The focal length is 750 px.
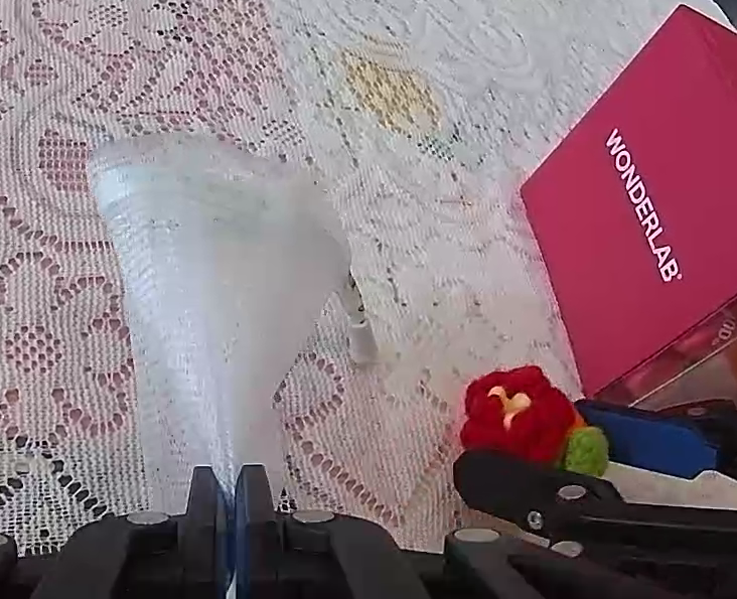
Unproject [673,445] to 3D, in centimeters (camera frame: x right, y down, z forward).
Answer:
(9.3, 4.3, 21.2)

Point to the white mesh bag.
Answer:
(225, 259)

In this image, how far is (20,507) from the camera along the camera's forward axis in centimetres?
17.0

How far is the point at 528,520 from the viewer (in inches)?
7.32

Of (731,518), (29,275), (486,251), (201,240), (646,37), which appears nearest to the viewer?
(731,518)

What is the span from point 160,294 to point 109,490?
0.188ft

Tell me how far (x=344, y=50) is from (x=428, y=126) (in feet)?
0.167

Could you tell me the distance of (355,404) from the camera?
0.767 feet

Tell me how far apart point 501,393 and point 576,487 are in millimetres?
41

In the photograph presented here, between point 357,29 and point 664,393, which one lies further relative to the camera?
point 357,29

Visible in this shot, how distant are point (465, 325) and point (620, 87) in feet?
0.366

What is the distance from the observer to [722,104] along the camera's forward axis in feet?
0.760

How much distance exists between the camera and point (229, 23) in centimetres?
30.2

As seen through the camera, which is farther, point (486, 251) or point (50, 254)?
point (486, 251)

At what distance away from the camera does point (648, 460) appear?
0.717ft

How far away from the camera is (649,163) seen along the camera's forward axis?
0.858 feet

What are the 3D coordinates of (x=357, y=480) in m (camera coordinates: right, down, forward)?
(-0.002, 0.053, 0.220)

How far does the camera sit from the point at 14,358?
0.189 meters
